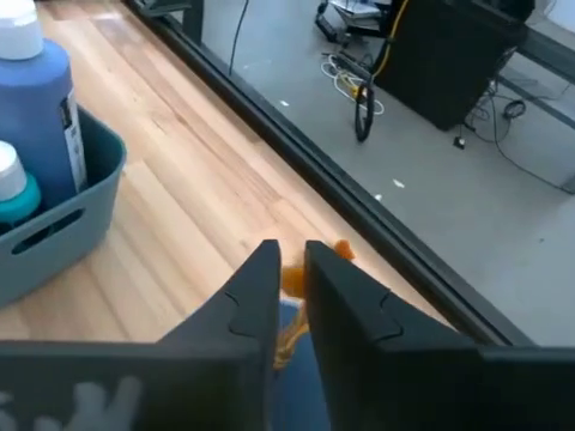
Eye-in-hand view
**Question:** In the end effector's frame, what is the left/right and up/down move toward the blue bottle at (14, 61)? Reply in plain English.
**Answer:** Translate 13.6 cm to the left and 6.1 cm up.

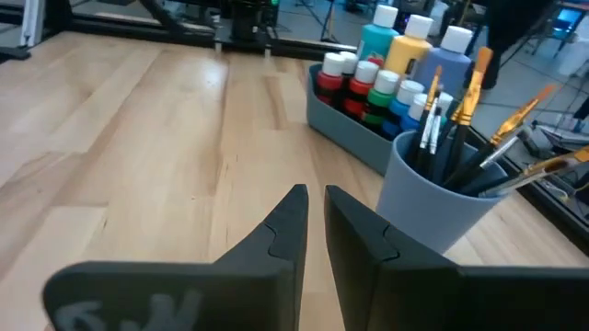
**Question:** In the end effector's frame, what is the left/right and up/down move toward the paintbrush at (463, 122)? Reply in plain English.
**Answer:** Translate 11.6 cm to the right and 0.9 cm up.

